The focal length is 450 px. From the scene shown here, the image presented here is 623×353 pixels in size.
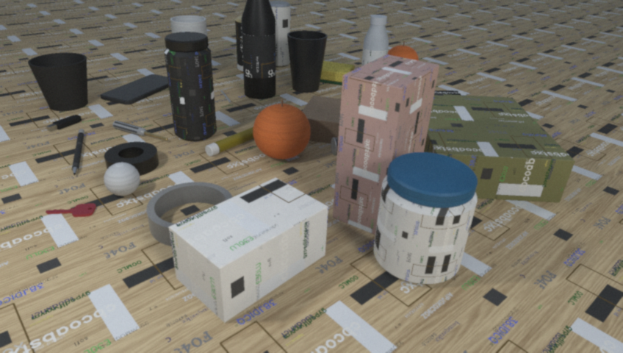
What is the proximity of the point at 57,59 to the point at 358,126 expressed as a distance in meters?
0.60

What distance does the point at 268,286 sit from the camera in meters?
0.41

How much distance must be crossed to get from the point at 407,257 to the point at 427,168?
8.3 cm

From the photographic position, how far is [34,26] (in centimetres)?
126.8

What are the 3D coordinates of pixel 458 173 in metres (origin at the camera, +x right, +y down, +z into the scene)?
(0.133, -0.002, 0.409)

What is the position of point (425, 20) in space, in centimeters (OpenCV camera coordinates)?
(38.6, -52.8, 153.4)

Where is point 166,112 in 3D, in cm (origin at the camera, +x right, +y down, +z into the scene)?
(-24.8, -11.0, 77.0)

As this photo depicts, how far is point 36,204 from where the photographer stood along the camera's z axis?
0.52 metres

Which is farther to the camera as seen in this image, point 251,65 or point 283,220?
point 251,65

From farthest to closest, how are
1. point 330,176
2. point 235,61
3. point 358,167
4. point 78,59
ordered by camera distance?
1. point 235,61
2. point 78,59
3. point 330,176
4. point 358,167

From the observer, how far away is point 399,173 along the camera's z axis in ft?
1.33

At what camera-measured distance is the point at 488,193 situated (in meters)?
0.56

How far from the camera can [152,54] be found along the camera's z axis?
1.07m

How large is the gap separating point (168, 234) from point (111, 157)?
7.56 inches

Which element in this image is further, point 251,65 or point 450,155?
point 251,65

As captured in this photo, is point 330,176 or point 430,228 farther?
point 330,176

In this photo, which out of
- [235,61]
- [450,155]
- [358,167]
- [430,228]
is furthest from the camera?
[235,61]

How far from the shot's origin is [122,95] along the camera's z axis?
2.642 feet

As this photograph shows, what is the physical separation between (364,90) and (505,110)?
13.24 inches

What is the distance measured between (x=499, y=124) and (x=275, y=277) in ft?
1.29

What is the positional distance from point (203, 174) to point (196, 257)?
23.4 centimetres

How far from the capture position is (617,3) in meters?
2.05

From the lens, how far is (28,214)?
50.4 cm
